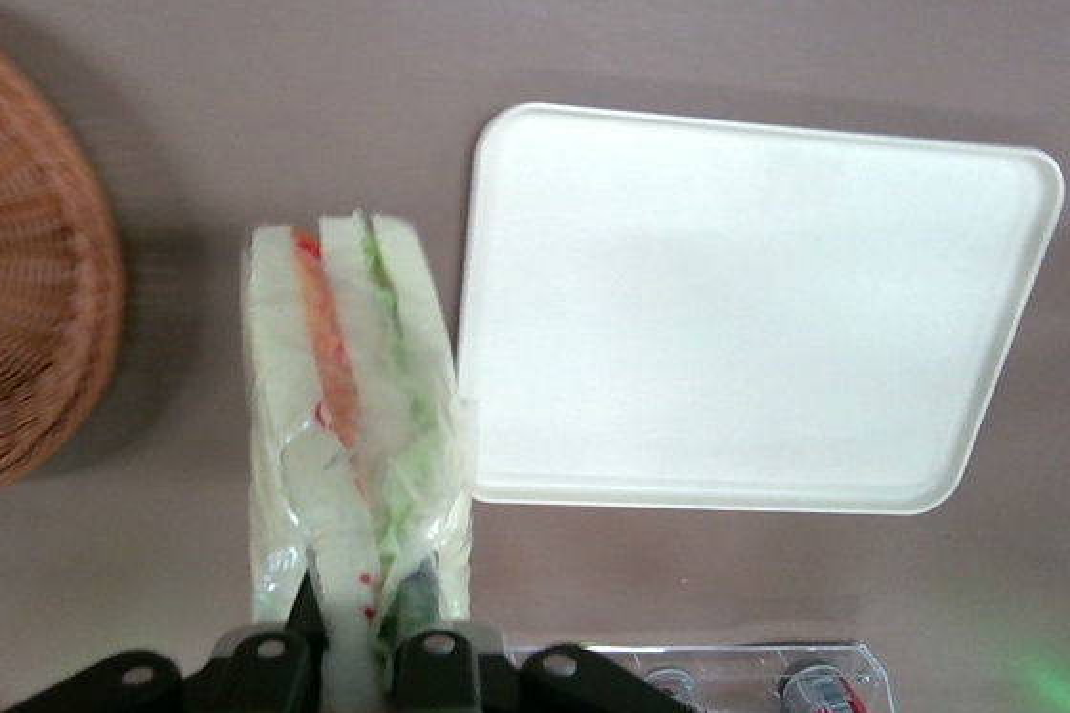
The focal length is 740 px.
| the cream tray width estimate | 27 cm |
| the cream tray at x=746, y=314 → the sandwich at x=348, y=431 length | 40 cm |
